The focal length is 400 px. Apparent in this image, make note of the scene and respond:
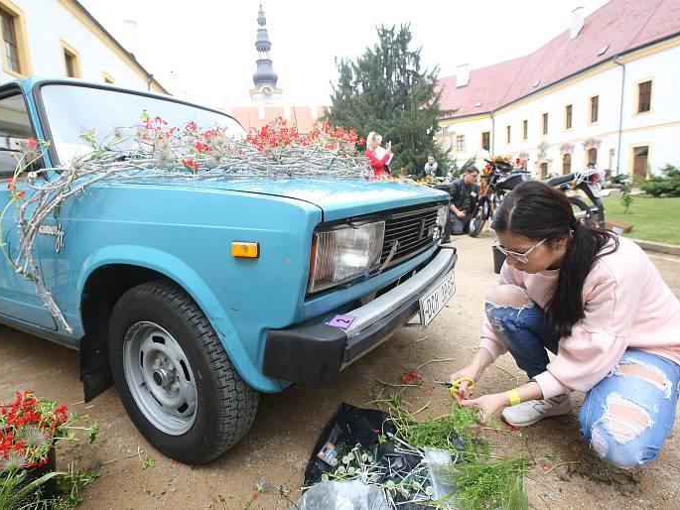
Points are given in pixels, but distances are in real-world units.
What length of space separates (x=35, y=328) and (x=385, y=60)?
19.8 m

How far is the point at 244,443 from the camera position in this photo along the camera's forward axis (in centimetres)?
191

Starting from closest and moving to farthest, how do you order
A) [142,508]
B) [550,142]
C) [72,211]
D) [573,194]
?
[142,508]
[72,211]
[573,194]
[550,142]

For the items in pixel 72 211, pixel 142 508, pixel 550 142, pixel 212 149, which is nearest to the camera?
pixel 142 508

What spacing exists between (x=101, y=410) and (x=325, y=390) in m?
1.26

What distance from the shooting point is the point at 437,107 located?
1825 cm

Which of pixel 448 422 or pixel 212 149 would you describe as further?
pixel 212 149

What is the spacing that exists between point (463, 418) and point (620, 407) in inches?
23.6

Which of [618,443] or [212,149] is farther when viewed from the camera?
[212,149]

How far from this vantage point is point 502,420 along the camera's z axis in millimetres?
2094

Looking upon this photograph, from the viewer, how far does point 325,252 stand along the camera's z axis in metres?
1.50

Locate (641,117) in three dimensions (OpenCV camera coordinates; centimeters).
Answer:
(1784, -815, 2470)

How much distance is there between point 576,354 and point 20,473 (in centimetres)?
211

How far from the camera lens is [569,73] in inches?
1163

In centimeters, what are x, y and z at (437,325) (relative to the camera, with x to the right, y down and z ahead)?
(81, 59, 340)

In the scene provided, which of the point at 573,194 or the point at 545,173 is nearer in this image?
the point at 573,194

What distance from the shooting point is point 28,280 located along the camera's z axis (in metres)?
2.05

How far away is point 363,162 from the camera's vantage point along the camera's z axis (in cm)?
299

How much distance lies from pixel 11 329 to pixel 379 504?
372cm

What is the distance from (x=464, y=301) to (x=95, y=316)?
3.20 meters

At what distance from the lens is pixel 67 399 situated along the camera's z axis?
91.0 inches

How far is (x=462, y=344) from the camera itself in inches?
119

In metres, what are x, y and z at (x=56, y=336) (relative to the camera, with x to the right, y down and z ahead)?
(-1.57, 0.45, 2.16)
